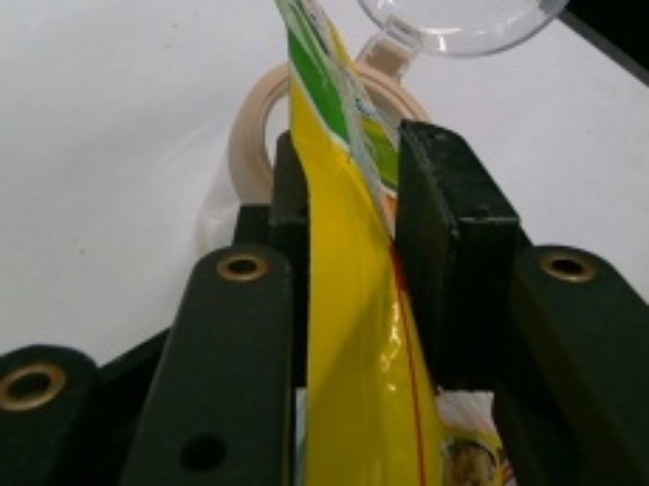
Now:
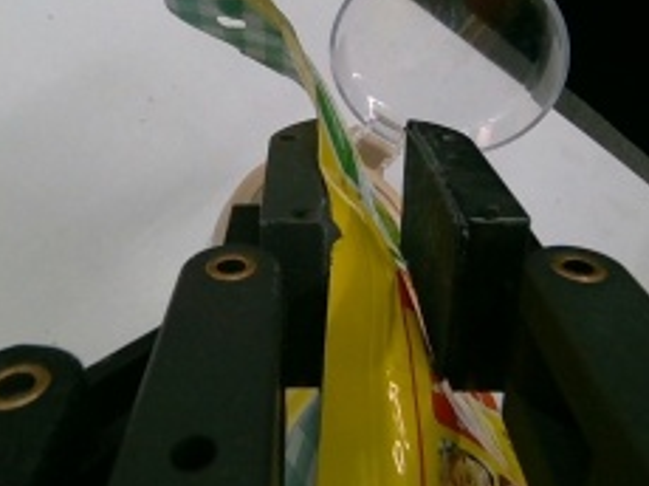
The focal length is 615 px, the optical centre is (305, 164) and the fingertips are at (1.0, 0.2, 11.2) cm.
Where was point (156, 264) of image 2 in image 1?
[177, 187]
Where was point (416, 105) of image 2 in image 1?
[428, 6]
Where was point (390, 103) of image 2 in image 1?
[402, 2]
